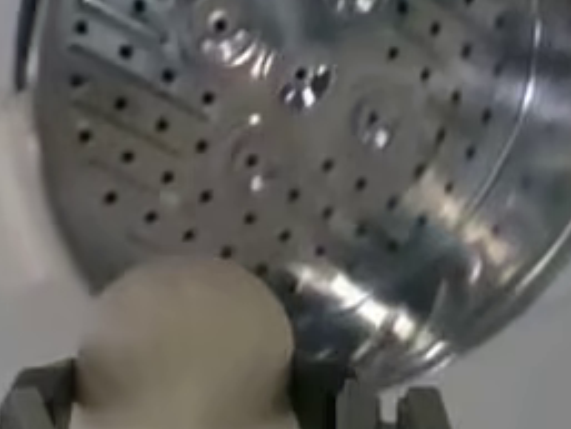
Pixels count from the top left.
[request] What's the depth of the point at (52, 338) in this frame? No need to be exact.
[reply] 547 millimeters
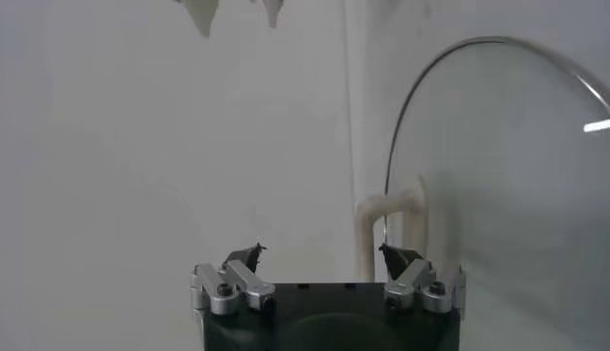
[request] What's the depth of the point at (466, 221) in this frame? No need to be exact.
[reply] 219 millimeters
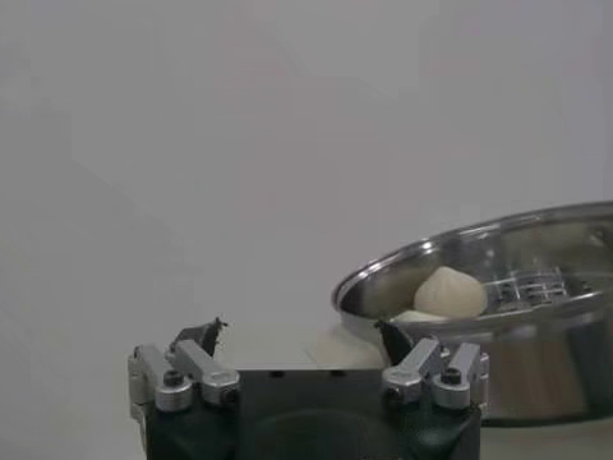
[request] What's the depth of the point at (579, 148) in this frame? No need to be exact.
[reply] 749 millimeters
